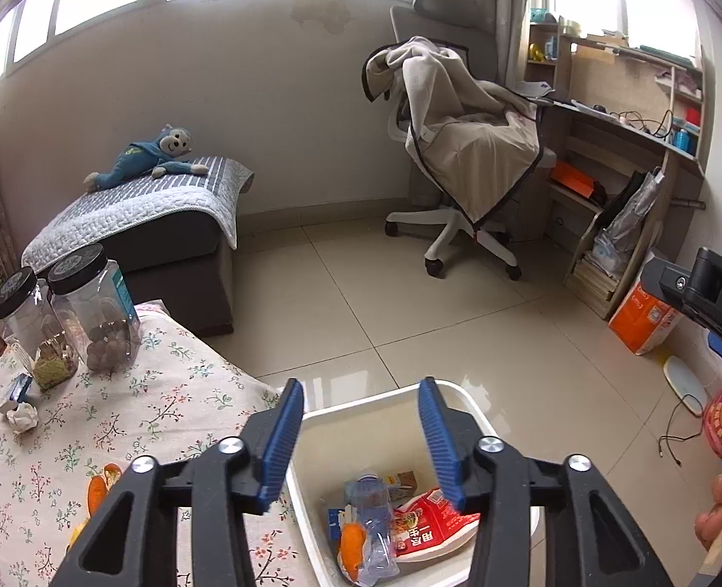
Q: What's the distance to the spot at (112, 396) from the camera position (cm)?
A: 28.1
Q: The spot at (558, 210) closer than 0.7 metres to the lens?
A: No
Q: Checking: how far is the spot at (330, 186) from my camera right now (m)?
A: 1.262
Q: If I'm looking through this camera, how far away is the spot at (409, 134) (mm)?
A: 735
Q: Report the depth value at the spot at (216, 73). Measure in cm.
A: 80.4
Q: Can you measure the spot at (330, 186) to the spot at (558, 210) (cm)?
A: 117.4
